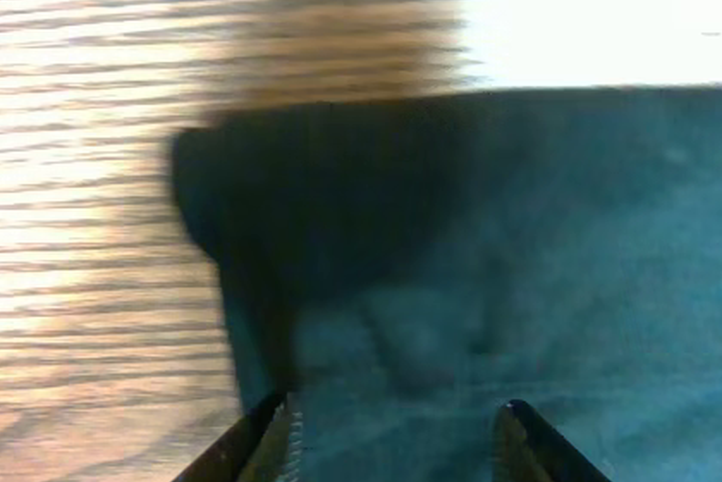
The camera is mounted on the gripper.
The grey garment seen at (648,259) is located 60 mm from the end effector's fingertips.
